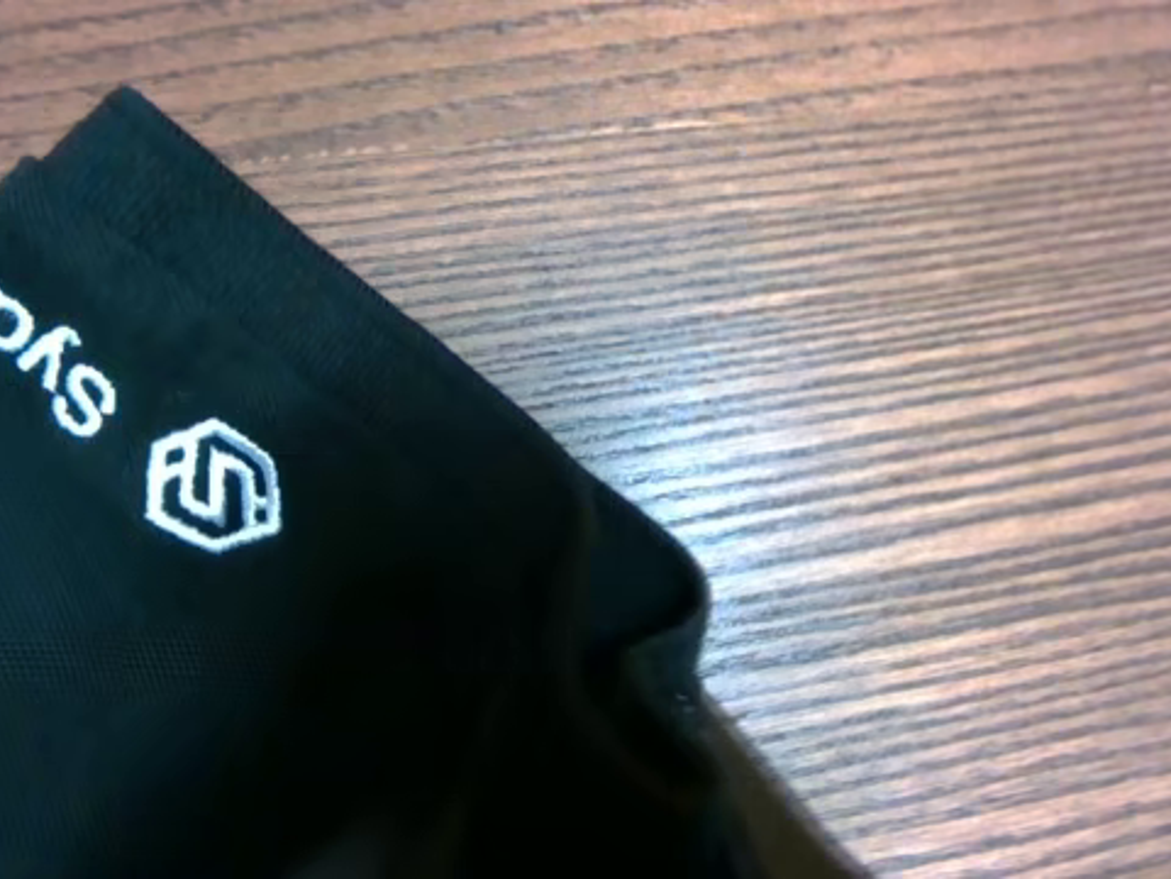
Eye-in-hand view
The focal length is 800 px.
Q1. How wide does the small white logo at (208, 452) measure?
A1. 17 mm

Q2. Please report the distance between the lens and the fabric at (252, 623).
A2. 106 mm

